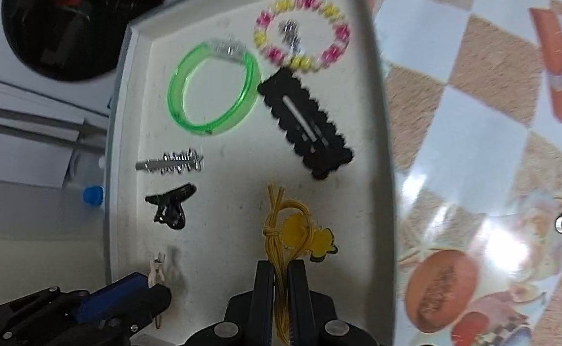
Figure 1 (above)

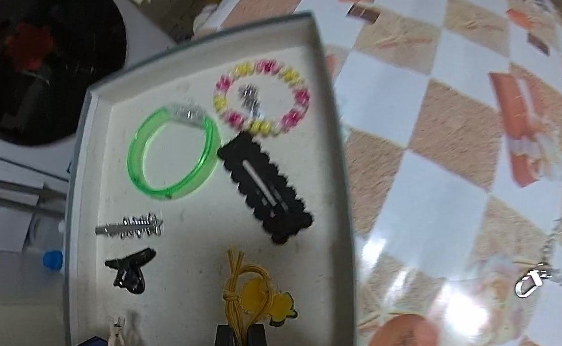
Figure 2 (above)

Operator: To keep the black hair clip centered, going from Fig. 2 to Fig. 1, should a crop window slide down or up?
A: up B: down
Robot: A
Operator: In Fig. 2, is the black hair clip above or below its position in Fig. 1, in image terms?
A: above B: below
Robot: B
